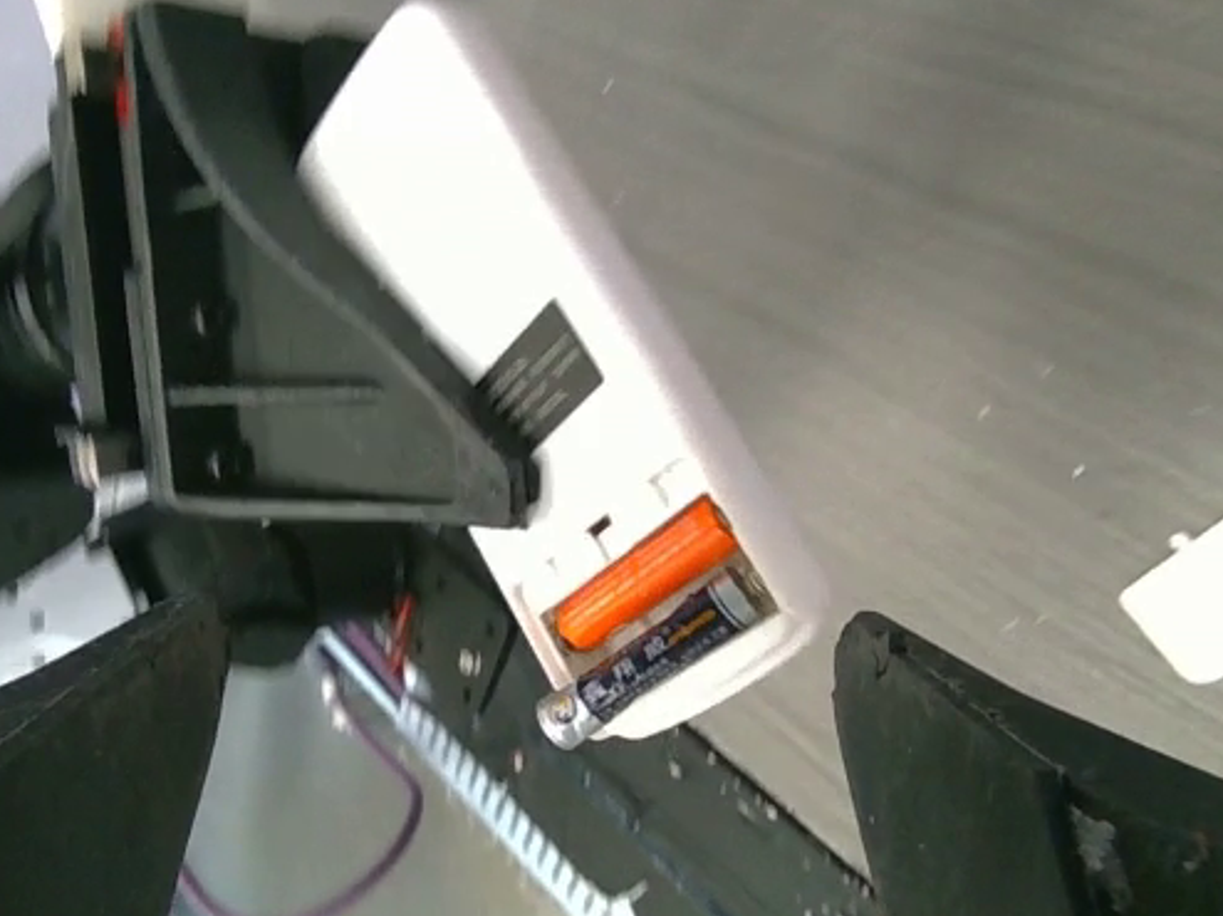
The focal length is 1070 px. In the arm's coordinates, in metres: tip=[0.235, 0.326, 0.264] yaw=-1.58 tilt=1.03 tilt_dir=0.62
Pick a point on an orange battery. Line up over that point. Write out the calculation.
Orange battery: at (644, 575)
Going straight down, the gripper lands at: (667, 579)
Offset right in the picture ≈ -0.004 m
Offset up in the picture ≈ 0.000 m
Picture right, in the arm's axes = (cos(yaw), sin(yaw)) = (cos(-1.58), sin(-1.58)) = (-0.009, -1.000)
Picture up, in the arm's axes = (-sin(yaw), cos(yaw)) = (1.000, -0.009)
Move = offset right · picture right + offset up · picture up = -0.004 · (-0.009, -1.000) + 0.000 · (1.000, -0.009) = (0.000, 0.004) m
Goal = tip + move = (0.235, 0.326) + (0.000, 0.004) = (0.235, 0.330) m
Length of the move = √(0.000² + 0.004²) = 0.004 m
Already lined up (within 0.02 m)? 0.004 < 0.02, so yes
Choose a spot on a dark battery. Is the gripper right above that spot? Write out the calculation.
Dark battery: at (672, 644)
Going straight down, the gripper lands at: (667, 579)
Offset right in the picture ≈ 0.001 m
Offset up in the picture ≈ -0.011 m
Picture right, in the arm's axes = (cos(yaw), sin(yaw)) = (cos(-1.58), sin(-1.58)) = (-0.009, -1.000)
Picture up, in the arm's axes = (-sin(yaw), cos(yaw)) = (1.000, -0.009)
Move = offset right · picture right + offset up · picture up = 0.001 · (-0.009, -1.000) + (-0.011) · (1.000, -0.009) = (-0.011, -0.001) m
Goal = tip + move = (0.235, 0.326) + (-0.011, -0.001) = (0.224, 0.325) m
Length of the move = √((-0.011)² + (-0.001)²) = 0.011 m
Lined up (within 0.02 m)? 0.011 < 0.02, so yes
